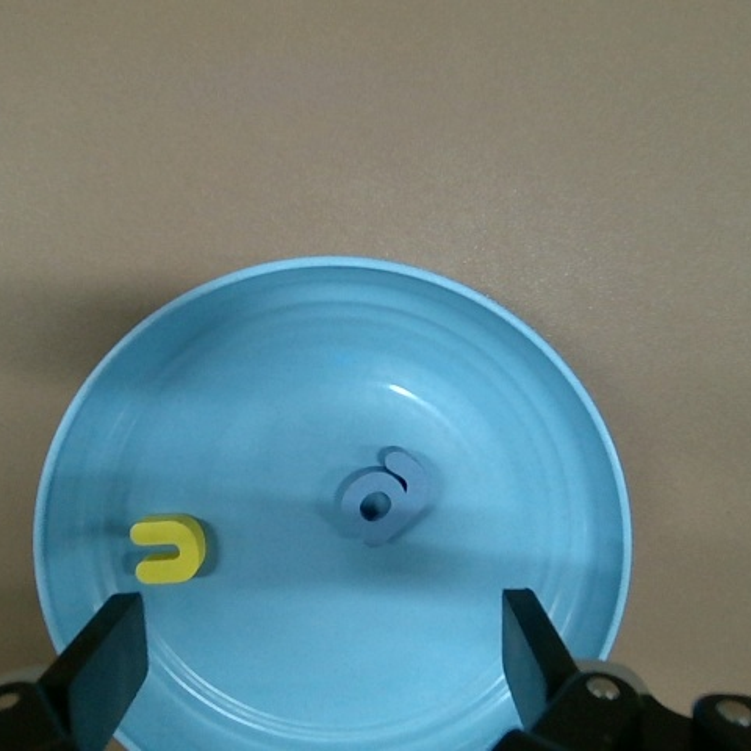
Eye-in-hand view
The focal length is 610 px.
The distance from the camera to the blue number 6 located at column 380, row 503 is 216 millimetres.
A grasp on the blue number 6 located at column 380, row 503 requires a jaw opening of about 31 millimetres.
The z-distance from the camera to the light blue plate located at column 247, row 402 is 211 millimetres.
